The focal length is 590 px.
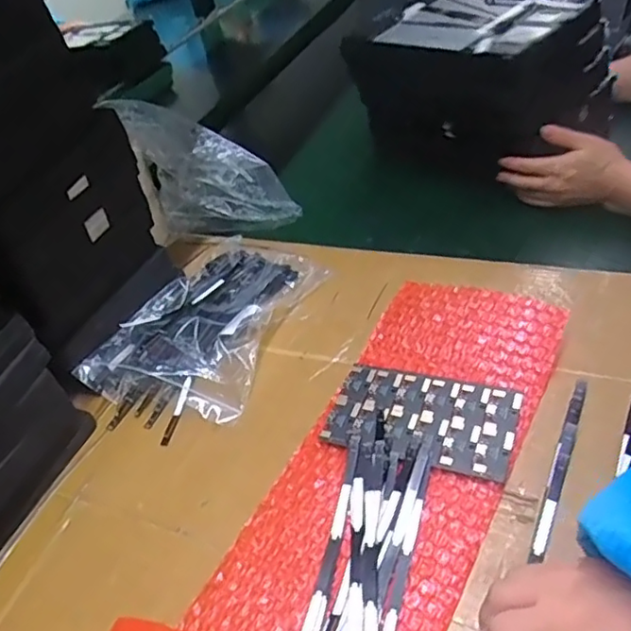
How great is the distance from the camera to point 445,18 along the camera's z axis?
2.256 feet

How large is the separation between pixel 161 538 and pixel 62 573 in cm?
6.9

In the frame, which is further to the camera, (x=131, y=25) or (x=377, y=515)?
(x=131, y=25)

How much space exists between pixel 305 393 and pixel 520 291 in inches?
8.48

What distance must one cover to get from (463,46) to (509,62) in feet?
0.19

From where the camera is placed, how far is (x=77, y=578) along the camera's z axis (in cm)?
39.9

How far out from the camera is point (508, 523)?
0.37 metres

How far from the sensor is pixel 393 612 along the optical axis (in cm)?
34.1

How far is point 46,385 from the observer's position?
0.44m

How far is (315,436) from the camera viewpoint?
1.465ft

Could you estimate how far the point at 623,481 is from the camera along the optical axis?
0.31 meters

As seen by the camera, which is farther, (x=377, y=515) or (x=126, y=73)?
(x=126, y=73)

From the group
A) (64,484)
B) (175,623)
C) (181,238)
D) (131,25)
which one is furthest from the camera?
(131,25)

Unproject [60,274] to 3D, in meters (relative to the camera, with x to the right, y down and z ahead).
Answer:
(-0.209, -0.034, 0.487)

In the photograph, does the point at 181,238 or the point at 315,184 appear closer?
the point at 181,238

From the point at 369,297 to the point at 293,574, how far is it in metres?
0.27

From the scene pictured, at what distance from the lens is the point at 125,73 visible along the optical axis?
127.7 centimetres

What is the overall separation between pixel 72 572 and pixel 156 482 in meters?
0.08

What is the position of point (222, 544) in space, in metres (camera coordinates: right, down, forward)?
(-0.062, 0.153, 0.398)

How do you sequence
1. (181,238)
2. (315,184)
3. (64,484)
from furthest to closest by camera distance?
(315,184), (181,238), (64,484)

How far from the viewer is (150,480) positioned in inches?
17.71

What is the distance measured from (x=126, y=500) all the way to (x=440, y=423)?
239 millimetres

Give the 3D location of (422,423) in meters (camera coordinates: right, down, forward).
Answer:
(0.078, 0.079, 0.433)
